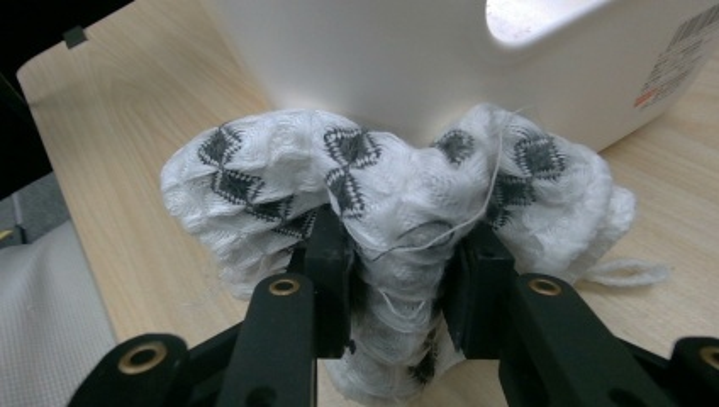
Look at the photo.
Input: What is the distance between the camera and point x=672, y=68?
Output: ~11.7cm.
Input: What is the direct line distance between point x=339, y=362 and point x=536, y=375?
Output: ~4.7cm.
Input: Camera-to-bunched white knit cloth @ x=382, y=185 range?
Output: ~7.4cm.
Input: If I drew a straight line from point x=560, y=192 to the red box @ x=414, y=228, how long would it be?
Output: Not visible.
